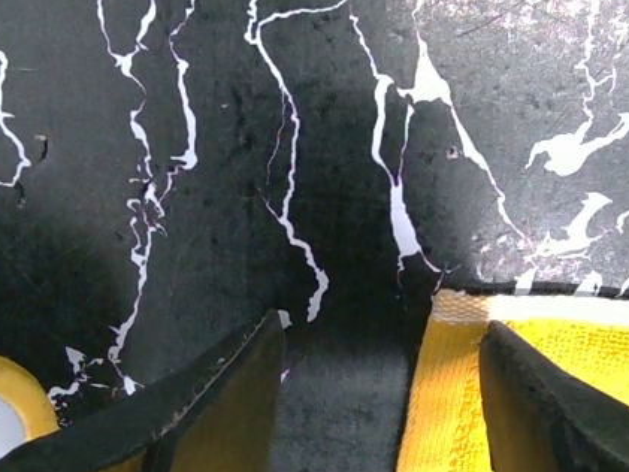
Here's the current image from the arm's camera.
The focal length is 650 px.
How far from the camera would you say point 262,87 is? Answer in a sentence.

The depth of point 262,87 is 0.132 m.

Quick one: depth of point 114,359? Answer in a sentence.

Point 114,359 sits 0.155 m from the camera.

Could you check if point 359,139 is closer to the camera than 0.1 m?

No

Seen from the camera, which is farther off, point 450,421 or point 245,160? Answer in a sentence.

Comparing point 450,421 with point 245,160, the object at greater depth is point 450,421.

